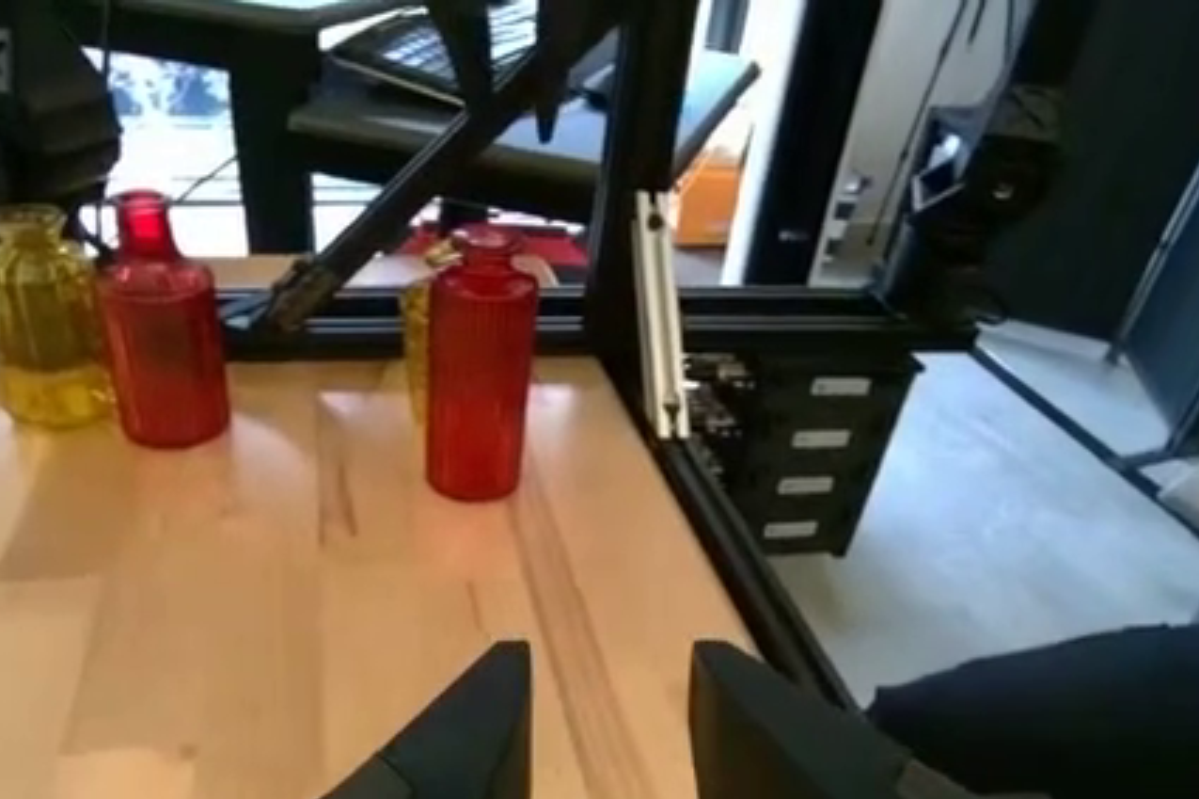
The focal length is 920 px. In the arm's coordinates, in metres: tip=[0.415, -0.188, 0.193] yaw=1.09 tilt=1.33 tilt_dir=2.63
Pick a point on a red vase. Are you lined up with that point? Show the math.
Red vase: at (486, 295)
Spot straight below the gripper: below the image
Offset right in the image ≈ -0.018 m
Offset up in the image ≈ 0.324 m
Image right, in the arm's axes = (cos(yaw), sin(yaw)) = (cos(1.09), sin(1.09)) = (0.462, 0.887)
Image up, in the arm's axes = (-sin(yaw), cos(yaw)) = (-0.887, 0.462)
Move = offset right × image right + offset up × image up = -0.018 × (0.462, 0.887) + 0.324 × (-0.887, 0.462) = (-0.296, 0.134) m
New position = tip + move = (0.415, -0.188) + (-0.296, 0.134) = (0.119, -0.054) m
Distance to move = √((-0.296)² + 0.134²) = 0.325 m
Lined up (within 0.02 m)? 0.325 ≥ 0.02, so no
